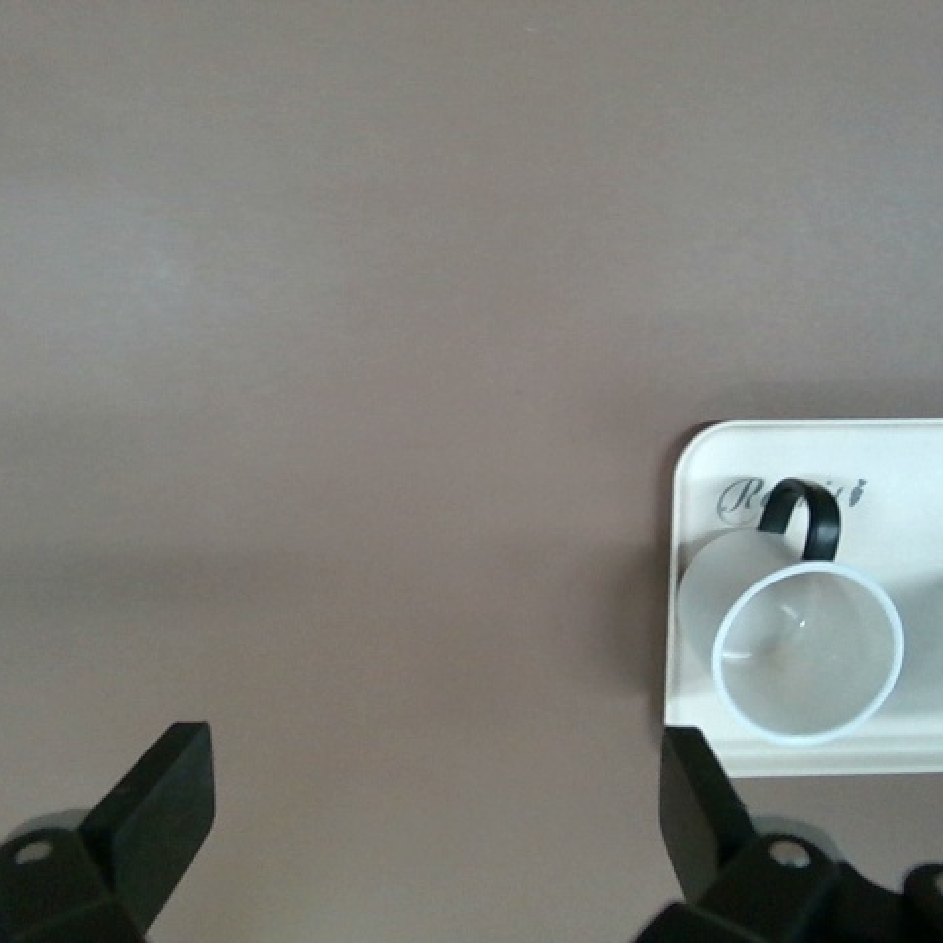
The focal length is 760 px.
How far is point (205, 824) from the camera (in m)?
0.149
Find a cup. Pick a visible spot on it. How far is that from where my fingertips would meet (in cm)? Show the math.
Where the fingertips would meet: pixel (435, 767), depth: about 16.4 cm
Cup: pixel (798, 639), depth: about 45.0 cm
Forward = object depth - fingertip depth = 45.0 - 16.4 = 28.6 cm
Right of the fingertips: about 19.7 cm
Down from the fingertips: about 3.3 cm
Straight-line distance = sqrt(forward^2 + right^2 + down^2) = sqrt(28.6^2 + 19.7^2 + 3.3^2) = 34.9 cm
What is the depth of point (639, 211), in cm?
41.3
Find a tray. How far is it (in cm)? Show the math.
Pixel: (942, 496)
Edge pixels: (883, 421), (887, 773)
Apparent span = sqrt((887 - 883)^2 + (773 - 421)^2) = 352 px
True span: about 22.1 cm
Distance from the camera = focal length * true span / apparent span = 760 * 22.1 / 352 = 47.7 cm
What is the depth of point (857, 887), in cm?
10.5
